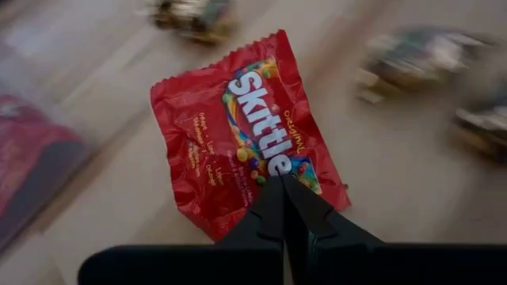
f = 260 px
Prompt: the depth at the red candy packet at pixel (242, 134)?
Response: 9.6 cm

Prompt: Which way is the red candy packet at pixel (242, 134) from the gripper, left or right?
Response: Left

